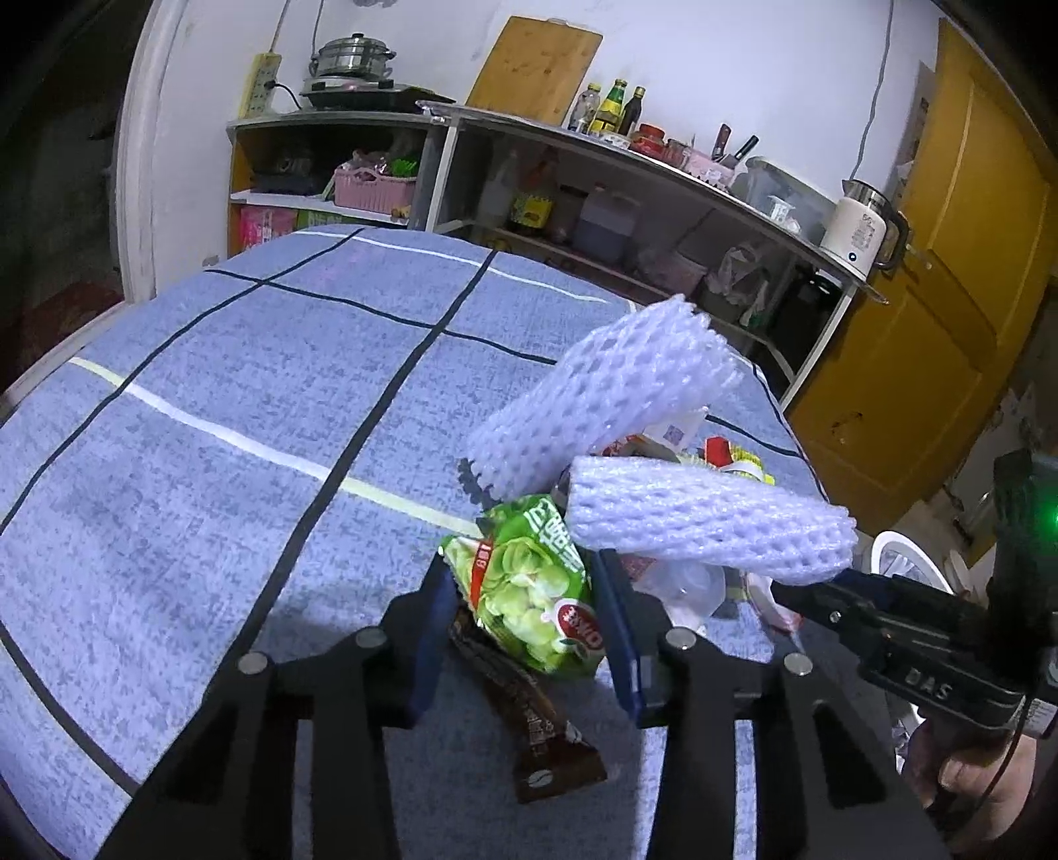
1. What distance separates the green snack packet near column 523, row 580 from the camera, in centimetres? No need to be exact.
approximately 11 centimetres
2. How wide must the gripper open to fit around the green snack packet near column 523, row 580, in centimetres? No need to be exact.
approximately 3 centimetres
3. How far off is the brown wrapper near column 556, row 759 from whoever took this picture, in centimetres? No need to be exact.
approximately 9 centimetres
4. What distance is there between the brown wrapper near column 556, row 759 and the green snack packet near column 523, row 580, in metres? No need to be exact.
approximately 0.06 metres
